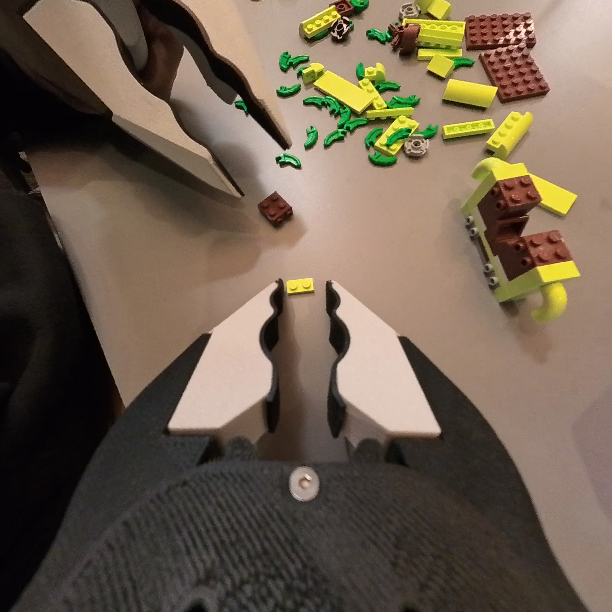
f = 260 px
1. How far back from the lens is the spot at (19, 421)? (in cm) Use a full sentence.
Relative to the camera, the spot at (19, 421) sits at a depth of 12.6 centimeters.
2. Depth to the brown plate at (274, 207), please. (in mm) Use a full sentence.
The estimated depth of the brown plate at (274, 207) from the camera is 167 millimeters.
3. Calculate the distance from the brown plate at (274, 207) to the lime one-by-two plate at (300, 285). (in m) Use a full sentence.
The distance separating the brown plate at (274, 207) and the lime one-by-two plate at (300, 285) is roughly 0.056 meters.
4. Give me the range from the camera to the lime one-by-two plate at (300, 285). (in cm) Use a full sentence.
In camera coordinates, the lime one-by-two plate at (300, 285) has a depth of 15.4 centimeters.
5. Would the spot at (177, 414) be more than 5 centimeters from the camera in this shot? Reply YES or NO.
YES
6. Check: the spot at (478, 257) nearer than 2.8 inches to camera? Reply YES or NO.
NO
